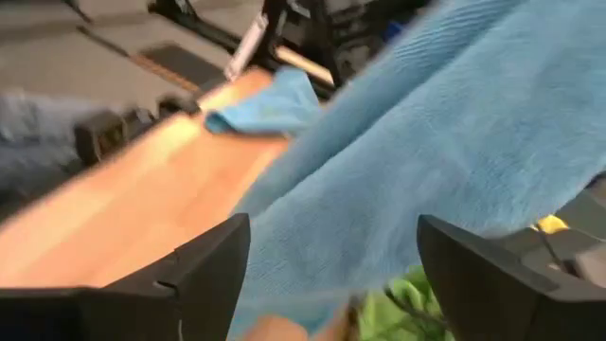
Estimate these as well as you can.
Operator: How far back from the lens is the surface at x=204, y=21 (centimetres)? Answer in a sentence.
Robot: The camera's distance to the surface at x=204, y=21 comes out to 71.2 cm.
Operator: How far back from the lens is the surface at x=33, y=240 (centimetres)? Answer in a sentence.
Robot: The camera's distance to the surface at x=33, y=240 comes out to 26.3 cm.
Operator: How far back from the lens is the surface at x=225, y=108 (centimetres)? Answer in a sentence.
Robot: The camera's distance to the surface at x=225, y=108 comes out to 49.6 cm.
